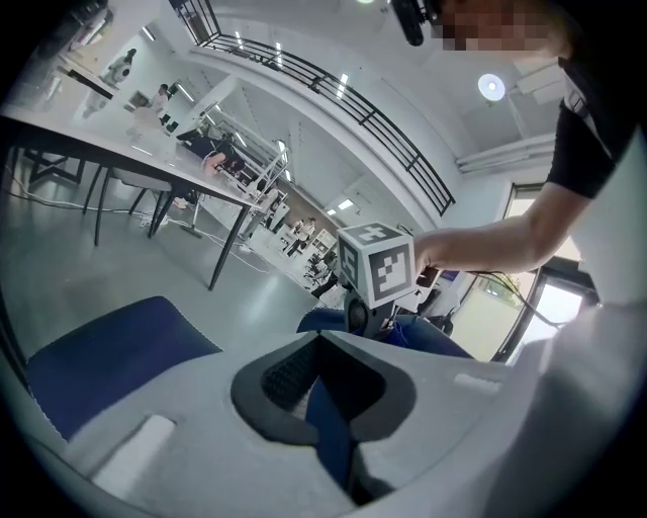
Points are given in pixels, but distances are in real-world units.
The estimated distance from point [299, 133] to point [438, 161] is 3.40 m.
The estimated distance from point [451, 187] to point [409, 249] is 4.43 m.
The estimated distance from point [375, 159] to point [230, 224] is 3.01 m.
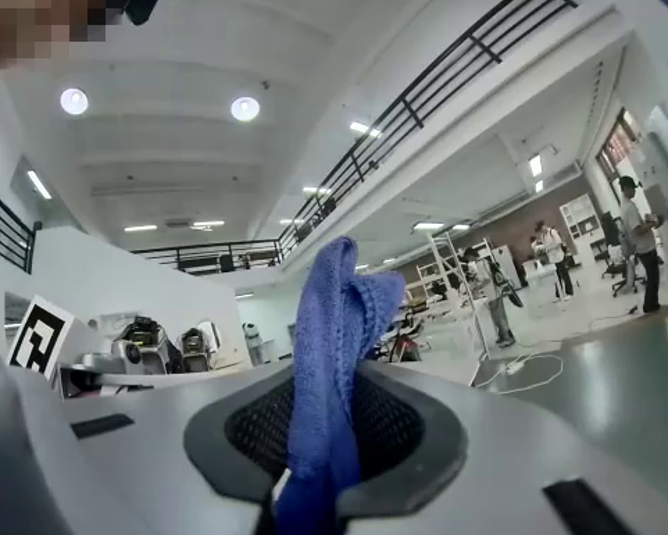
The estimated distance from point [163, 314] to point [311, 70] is 5.90 m.
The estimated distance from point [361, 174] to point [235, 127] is 4.02 m.
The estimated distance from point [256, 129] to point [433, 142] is 5.00 m.
